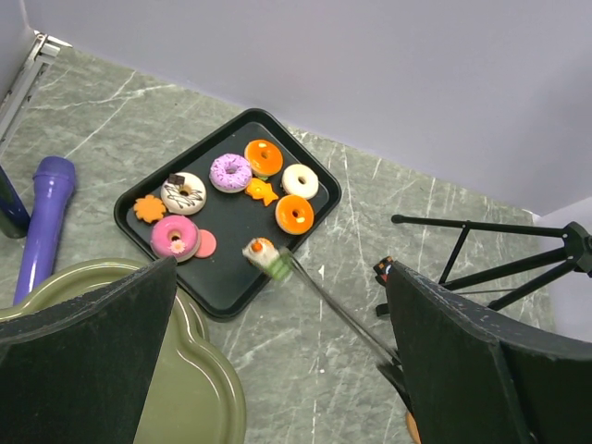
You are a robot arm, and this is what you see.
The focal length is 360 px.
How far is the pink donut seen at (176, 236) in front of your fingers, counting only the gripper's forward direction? roughly 0.235 metres
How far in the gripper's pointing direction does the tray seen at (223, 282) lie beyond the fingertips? roughly 0.201 metres
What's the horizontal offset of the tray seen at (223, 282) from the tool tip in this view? 0.106 metres left
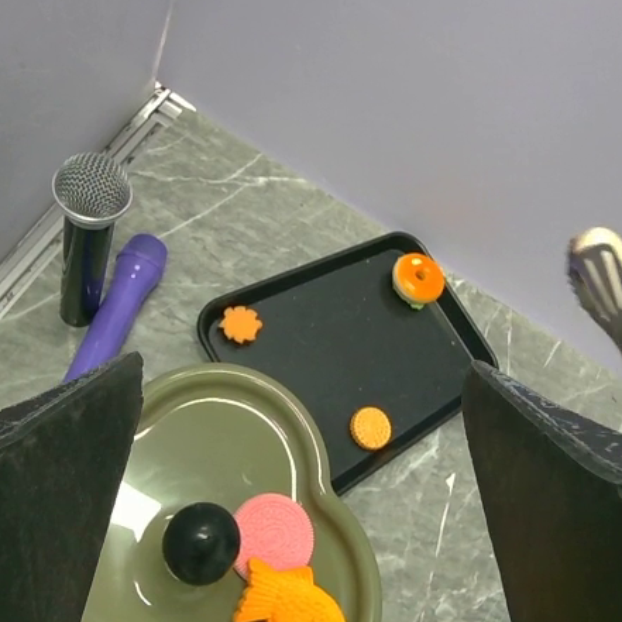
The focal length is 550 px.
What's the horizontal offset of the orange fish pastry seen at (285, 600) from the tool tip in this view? 0.011 metres left
